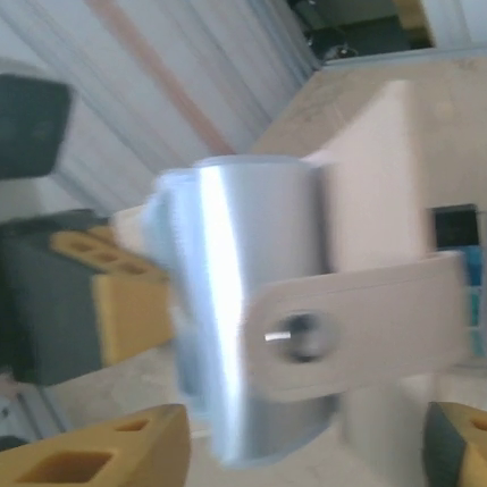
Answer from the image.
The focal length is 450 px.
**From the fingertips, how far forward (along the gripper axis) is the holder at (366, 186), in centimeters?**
Close to 4.8 cm.

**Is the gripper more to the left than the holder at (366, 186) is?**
yes

